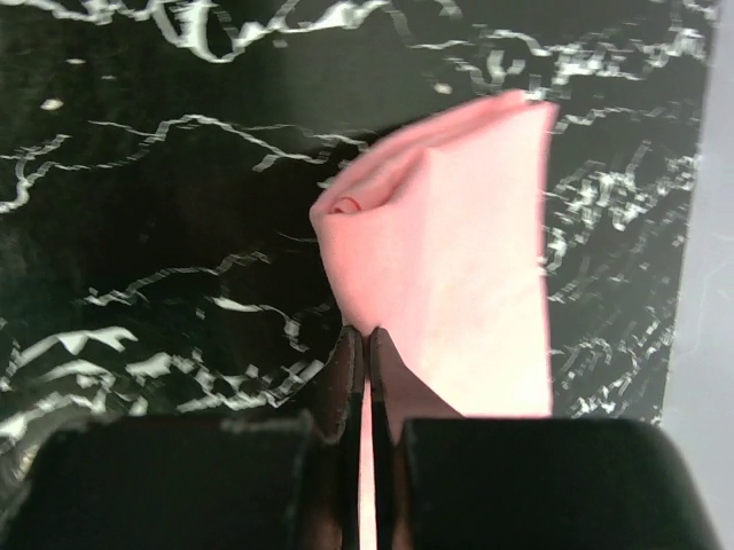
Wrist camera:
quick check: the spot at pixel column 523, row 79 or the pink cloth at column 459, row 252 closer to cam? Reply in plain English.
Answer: Closer: the pink cloth at column 459, row 252
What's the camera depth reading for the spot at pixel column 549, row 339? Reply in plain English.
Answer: About 371 millimetres from the camera.
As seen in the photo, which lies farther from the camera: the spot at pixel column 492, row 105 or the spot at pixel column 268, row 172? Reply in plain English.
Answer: I think the spot at pixel column 492, row 105.
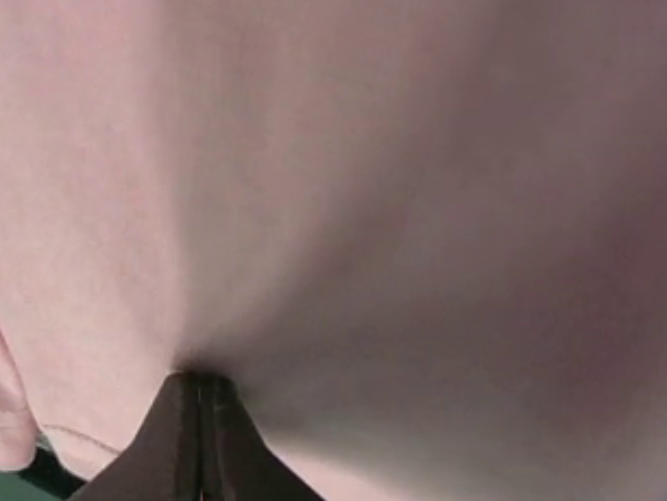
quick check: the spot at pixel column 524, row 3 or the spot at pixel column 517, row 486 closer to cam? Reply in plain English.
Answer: Closer: the spot at pixel column 524, row 3
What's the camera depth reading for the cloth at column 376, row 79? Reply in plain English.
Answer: About 87 millimetres from the camera.
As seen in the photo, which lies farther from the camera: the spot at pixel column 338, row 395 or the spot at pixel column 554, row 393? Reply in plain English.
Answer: I think the spot at pixel column 338, row 395.
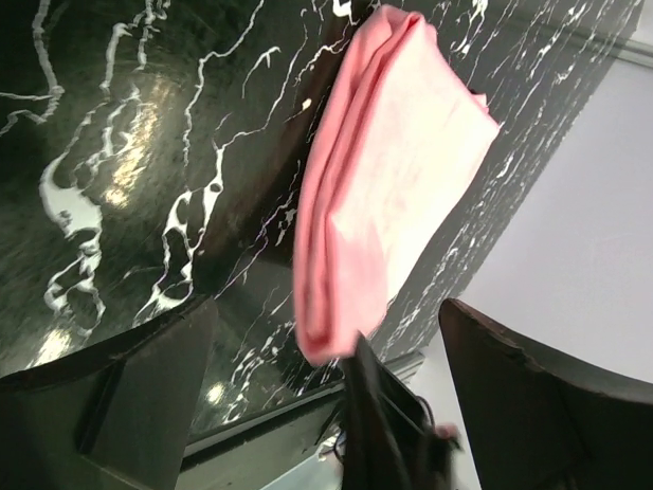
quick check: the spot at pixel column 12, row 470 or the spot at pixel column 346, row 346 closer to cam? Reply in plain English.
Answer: Closer: the spot at pixel column 12, row 470
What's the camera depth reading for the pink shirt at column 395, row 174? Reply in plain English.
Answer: About 286 millimetres from the camera.
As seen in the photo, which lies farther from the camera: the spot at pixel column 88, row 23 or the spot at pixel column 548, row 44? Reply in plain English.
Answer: I think the spot at pixel column 548, row 44.
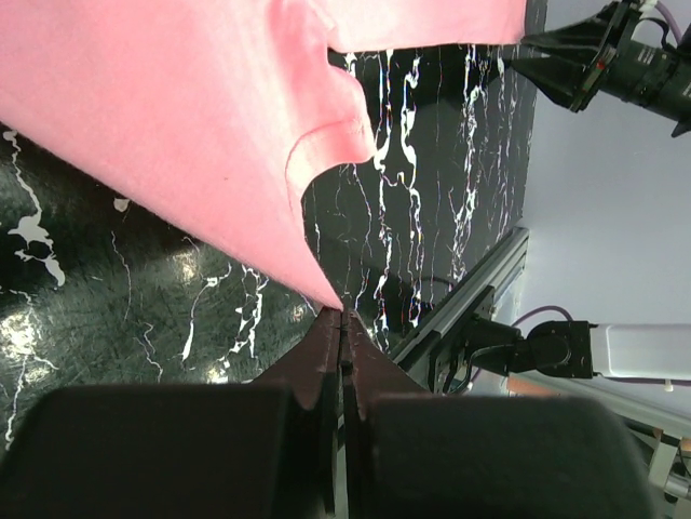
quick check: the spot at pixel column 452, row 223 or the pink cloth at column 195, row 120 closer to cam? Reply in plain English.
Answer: Closer: the pink cloth at column 195, row 120
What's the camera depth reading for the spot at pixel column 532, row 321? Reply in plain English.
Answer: About 806 millimetres from the camera.
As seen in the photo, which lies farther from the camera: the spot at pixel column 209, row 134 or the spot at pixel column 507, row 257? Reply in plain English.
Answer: I think the spot at pixel column 507, row 257.
